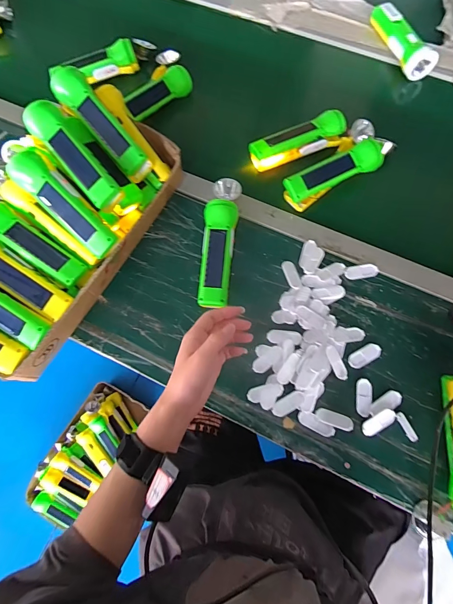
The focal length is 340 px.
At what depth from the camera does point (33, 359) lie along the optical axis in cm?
45.7

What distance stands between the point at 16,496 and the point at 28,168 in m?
1.205

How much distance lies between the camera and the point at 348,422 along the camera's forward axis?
0.471 m

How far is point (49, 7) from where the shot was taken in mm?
1056

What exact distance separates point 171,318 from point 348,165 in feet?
1.250

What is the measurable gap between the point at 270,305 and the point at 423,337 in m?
0.230

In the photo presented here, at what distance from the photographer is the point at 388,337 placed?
1.659 feet

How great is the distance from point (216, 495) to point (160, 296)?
0.323m

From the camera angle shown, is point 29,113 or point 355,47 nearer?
point 29,113

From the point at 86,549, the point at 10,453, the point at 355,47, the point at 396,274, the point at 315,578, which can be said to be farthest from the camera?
the point at 10,453

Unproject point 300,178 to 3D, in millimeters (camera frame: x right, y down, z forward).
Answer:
(121, -202, 556)

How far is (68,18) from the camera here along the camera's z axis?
1061mm

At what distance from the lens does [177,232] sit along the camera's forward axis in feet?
1.864

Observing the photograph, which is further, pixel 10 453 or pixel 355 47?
pixel 10 453

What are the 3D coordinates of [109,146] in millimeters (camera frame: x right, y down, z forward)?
(-173, -230, 504)

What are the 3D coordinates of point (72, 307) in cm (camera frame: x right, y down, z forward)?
(-21.0, 0.8, 46.6)

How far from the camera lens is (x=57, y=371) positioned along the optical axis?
1.207 metres

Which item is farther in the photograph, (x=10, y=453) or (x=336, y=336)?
(x=10, y=453)

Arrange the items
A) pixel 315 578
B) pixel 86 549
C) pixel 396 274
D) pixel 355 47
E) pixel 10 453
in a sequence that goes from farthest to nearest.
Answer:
pixel 10 453, pixel 355 47, pixel 396 274, pixel 315 578, pixel 86 549

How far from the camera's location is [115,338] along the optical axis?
0.518m

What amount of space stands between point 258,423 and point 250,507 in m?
0.142

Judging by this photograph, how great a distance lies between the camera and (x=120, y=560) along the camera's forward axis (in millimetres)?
379

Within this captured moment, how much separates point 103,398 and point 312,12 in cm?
116.1
